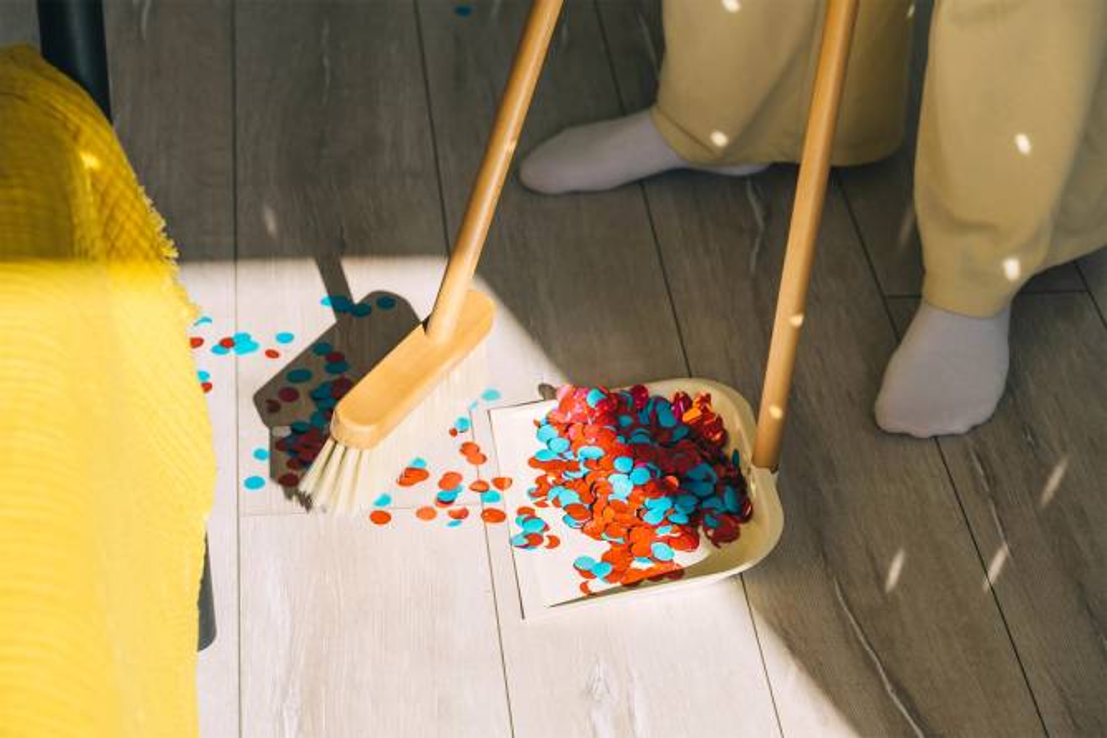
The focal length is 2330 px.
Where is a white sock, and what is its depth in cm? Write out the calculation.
Pixel: (609, 156)
Edge pixels: (519, 166), (764, 166)
Apparent size = 764 - 519 = 245 px
Real size: about 27.1 cm
Depth = focal length * real size / apparent size = 2330 * 27.1 / 245 = 257.7 cm
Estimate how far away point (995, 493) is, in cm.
231.4
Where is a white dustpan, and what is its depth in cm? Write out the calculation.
Pixel: (557, 563)
Edge pixels: (511, 516), (776, 486)
Apparent size = sqrt((776 - 511)^2 + (516 - 486)^2) = 267 px
Real size: about 25.2 cm
Depth = focal length * real size / apparent size = 2330 * 25.2 / 267 = 219.9 cm
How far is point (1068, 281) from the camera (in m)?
2.547
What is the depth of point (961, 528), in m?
2.279
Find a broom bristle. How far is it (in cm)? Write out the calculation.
Pixel: (396, 448)
Edge pixels: (312, 508), (486, 369)
Apparent size = sqrt((486 - 312)^2 + (508 - 369)^2) = 223 px
Real size: about 20.9 cm
Depth = focal length * real size / apparent size = 2330 * 20.9 / 223 = 218.4 cm
